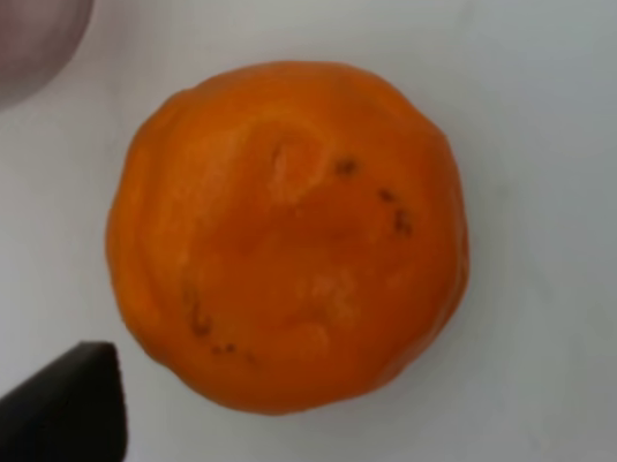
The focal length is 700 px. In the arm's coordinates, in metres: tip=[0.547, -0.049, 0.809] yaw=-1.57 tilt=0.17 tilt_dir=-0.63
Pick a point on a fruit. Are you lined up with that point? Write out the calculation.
Fruit: pixel (287, 239)
Where the gripper would land: (375, 343)
Gap right in the image: about -0.015 m
Gap up in the image: about 0.019 m
Image right, in the arm's axes = (cos(yaw), sin(yaw)) = (cos(-1.57), sin(-1.57)) = (0.001, -1.000)
Image up, in the arm's axes = (-sin(yaw), cos(yaw)) = (1.000, 0.001)
Move = gap right * image right + gap up * image up = -0.015 * (0.001, -1.000) + 0.019 * (1.000, 0.001) = (0.019, 0.015) m
New position = tip + move = (0.547, -0.049) + (0.019, 0.015) = (0.566, -0.034) m
Distance to move = sqrt(0.019^2 + 0.015^2) = 0.024 m
Lined up (within 0.02 m)? 0.024 >= 0.02, so no
